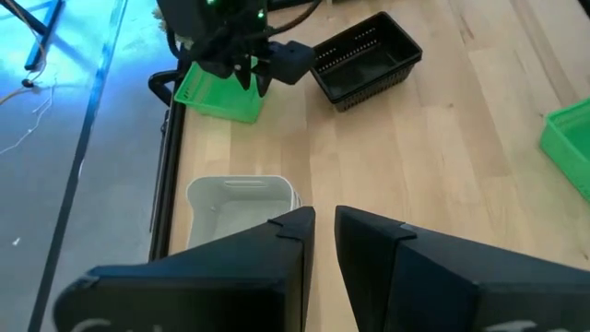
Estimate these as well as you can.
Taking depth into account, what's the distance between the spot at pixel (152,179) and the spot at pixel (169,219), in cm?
108 centimeters
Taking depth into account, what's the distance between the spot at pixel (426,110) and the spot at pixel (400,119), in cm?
4 centimeters
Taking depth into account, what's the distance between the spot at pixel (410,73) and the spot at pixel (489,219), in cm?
28 centimeters
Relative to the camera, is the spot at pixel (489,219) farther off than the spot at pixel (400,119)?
No
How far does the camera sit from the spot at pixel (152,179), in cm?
146 centimeters
